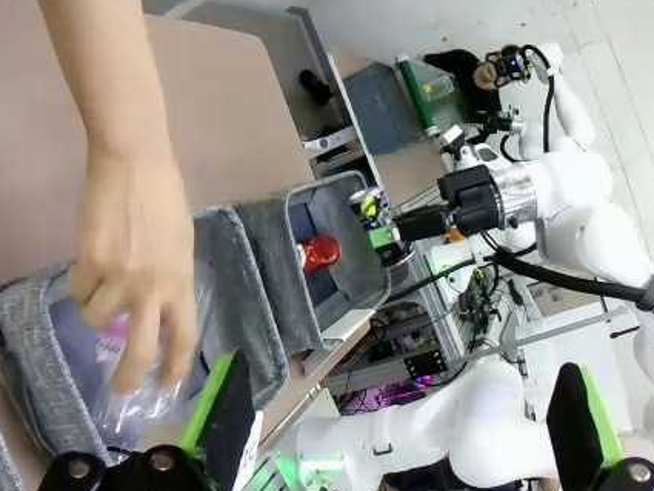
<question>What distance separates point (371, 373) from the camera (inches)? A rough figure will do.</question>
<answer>Approximately 87 inches</answer>
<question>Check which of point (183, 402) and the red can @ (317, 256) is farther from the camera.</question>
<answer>The red can @ (317, 256)</answer>
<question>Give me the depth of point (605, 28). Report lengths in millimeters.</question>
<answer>Approximately 2821 millimeters</answer>
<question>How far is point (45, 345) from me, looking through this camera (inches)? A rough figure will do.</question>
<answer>Approximately 14 inches</answer>
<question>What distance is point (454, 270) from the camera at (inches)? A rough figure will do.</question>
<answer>Approximately 74 inches</answer>
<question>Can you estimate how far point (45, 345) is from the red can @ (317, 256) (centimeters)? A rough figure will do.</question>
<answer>Approximately 55 centimeters</answer>
